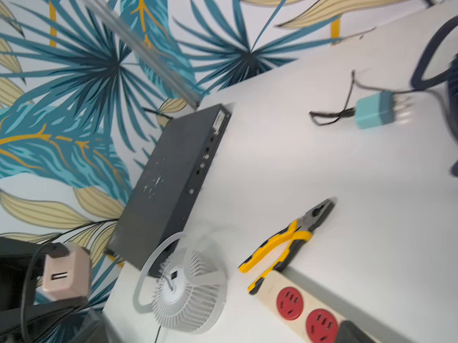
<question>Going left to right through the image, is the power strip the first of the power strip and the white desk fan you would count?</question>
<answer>no</answer>
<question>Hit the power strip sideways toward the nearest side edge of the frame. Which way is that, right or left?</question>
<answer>right</answer>
